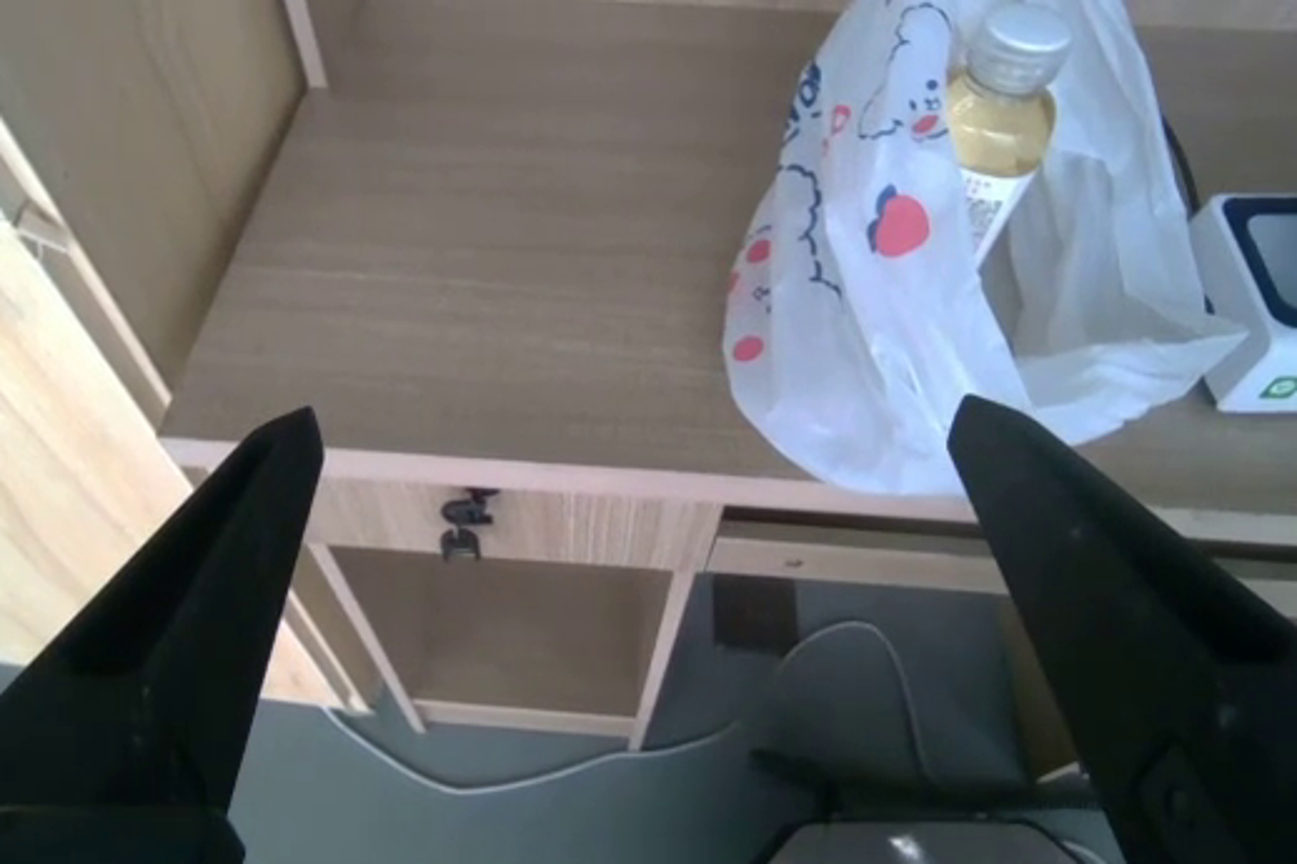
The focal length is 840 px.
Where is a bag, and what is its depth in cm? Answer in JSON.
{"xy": [865, 336], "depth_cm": 36.6}
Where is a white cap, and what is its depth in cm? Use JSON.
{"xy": [1020, 46], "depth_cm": 34.6}
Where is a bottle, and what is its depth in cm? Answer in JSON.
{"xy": [997, 98], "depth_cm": 36.2}
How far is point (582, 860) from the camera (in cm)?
95.4
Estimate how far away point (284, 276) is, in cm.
50.7
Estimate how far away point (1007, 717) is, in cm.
103.8
